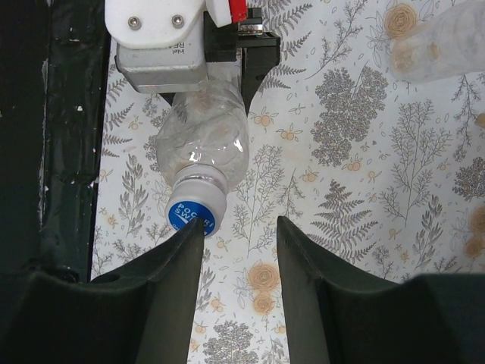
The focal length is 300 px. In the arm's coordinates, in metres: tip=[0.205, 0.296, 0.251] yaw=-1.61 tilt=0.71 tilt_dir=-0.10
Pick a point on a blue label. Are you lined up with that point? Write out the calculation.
Blue label: at (183, 211)
Spot straight below the gripper: (233, 169)
Error right in the picture ≈ -0.028 m
Error up in the picture ≈ 0.006 m (as if seen from straight overhead; perspective puts the point's pixel below the landing spot)
Picture right, in the arm's axes = (cos(yaw), sin(yaw)) = (cos(-1.61), sin(-1.61)) = (-0.039, -0.999)
Picture up, in the arm's axes = (-sin(yaw), cos(yaw)) = (0.999, -0.039)
Move = error right · picture right + error up · picture up = -0.028 · (-0.039, -0.999) + 0.006 · (0.999, -0.039) = (0.007, 0.028) m
Target = tip + move = (0.205, 0.296) + (0.007, 0.028) = (0.212, 0.324) m
Length of the move = √(0.007² + 0.028²) = 0.029 m
Lined up (within 0.02 m)? 0.029 ≥ 0.02, so no
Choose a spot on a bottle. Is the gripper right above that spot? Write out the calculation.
Bottle: at (443, 47)
Spot straight below the gripper: (233, 169)
Error right in the picture ≈ 0.185 m
Error up in the picture ≈ 0.121 m
Picture right, in the arm's axes = (cos(yaw), sin(yaw)) = (cos(-1.61), sin(-1.61)) = (-0.039, -0.999)
Picture up, in the arm's axes = (-sin(yaw), cos(yaw)) = (0.999, -0.039)
Move = error right · picture right + error up · picture up = 0.185 · (-0.039, -0.999) + 0.121 · (0.999, -0.039) = (0.114, -0.190) m
Target = tip + move = (0.205, 0.296) + (0.114, -0.190) = (0.319, 0.106) m
Length of the move = √(0.114² + (-0.190)²) = 0.222 m
Lined up (within 0.02 m)? 0.222 ≥ 0.02, so no
